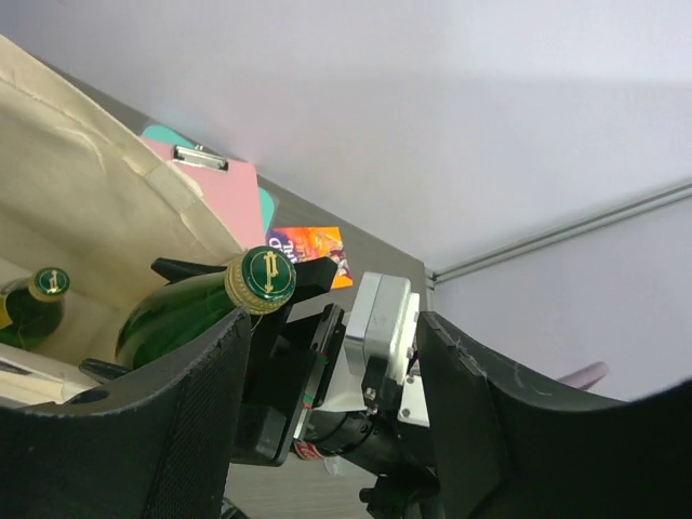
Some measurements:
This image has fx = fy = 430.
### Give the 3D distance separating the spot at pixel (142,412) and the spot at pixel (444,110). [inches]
27.2 inches

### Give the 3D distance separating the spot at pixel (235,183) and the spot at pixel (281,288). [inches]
24.4 inches

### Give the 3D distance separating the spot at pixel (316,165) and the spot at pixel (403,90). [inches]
8.9 inches

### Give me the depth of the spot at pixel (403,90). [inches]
25.1 inches

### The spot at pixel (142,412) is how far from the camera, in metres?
0.064 metres

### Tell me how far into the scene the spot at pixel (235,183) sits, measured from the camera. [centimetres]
75.3 centimetres

